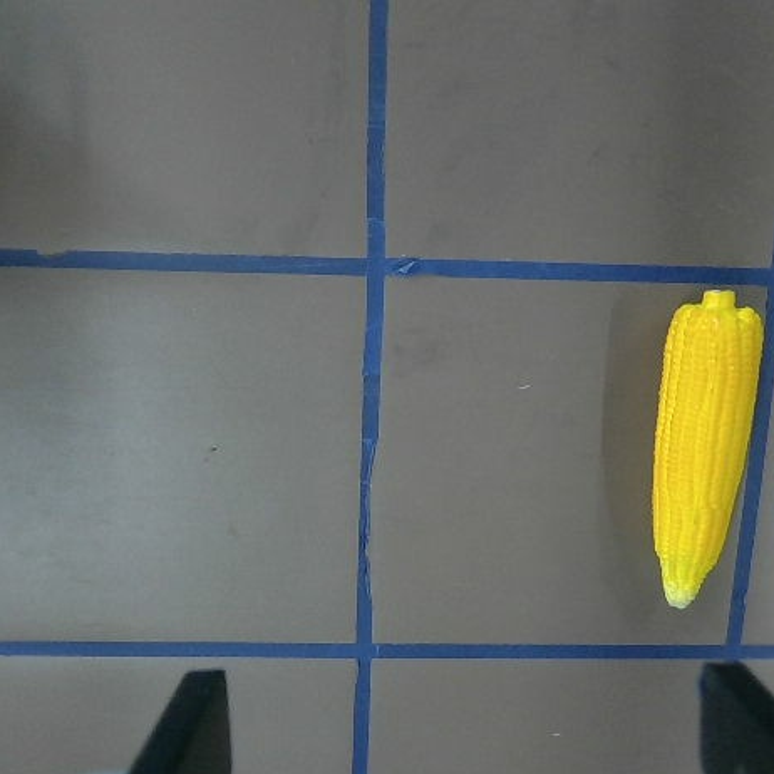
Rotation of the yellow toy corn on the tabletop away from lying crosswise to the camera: 88°
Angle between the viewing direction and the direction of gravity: 10°
